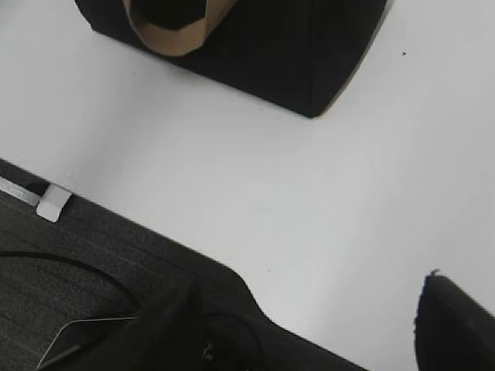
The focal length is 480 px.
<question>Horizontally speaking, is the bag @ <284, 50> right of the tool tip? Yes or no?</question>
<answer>No.</answer>
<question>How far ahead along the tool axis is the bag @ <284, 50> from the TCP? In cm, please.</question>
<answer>Roughly 28.3 cm.</answer>
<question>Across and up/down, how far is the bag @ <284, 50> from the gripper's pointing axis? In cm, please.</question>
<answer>1.4 cm to the left, 3.7 cm up.</answer>
